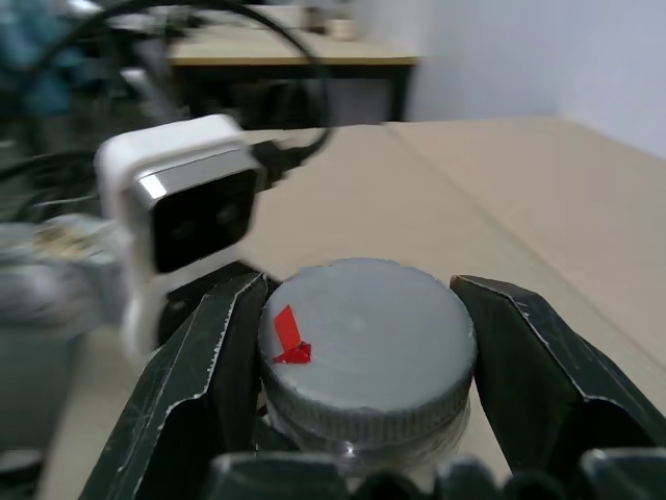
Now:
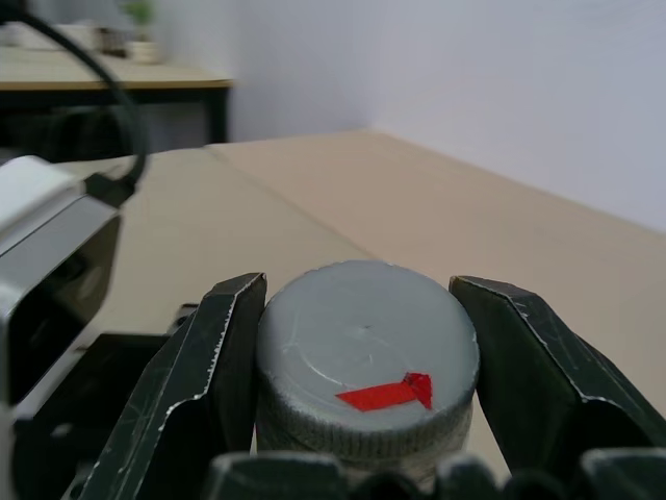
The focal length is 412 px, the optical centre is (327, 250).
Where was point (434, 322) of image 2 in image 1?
on the gripper
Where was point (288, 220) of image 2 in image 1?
[450, 205]
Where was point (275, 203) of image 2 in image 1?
[439, 186]
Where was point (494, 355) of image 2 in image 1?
on the gripper
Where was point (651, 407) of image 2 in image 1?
on the gripper
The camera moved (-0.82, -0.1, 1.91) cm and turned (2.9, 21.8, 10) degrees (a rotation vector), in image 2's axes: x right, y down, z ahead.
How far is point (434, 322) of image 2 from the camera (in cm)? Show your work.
Match in image 1: it moves with the camera, so can't triangulate
Estimated depth ≈ 8.4 cm
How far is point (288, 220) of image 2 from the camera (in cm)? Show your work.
Match in image 1: (450, 205)
Lens distortion: small
With the camera's turn undone = (450, 205) rotated by (-2.9, -21.8, -10) degrees = (283, 221)
Shift in x = 283 - 288 = -5 px, too small to triangulate
Estimated depth ≈ 46.8 cm
